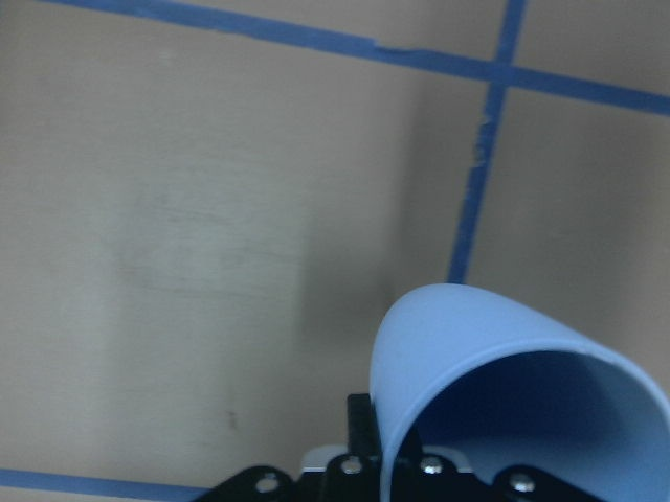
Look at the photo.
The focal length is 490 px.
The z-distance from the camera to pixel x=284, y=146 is 23.8 cm.
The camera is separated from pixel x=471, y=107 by 24.2 cm.
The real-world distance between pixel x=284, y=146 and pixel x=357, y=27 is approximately 6.6 cm.
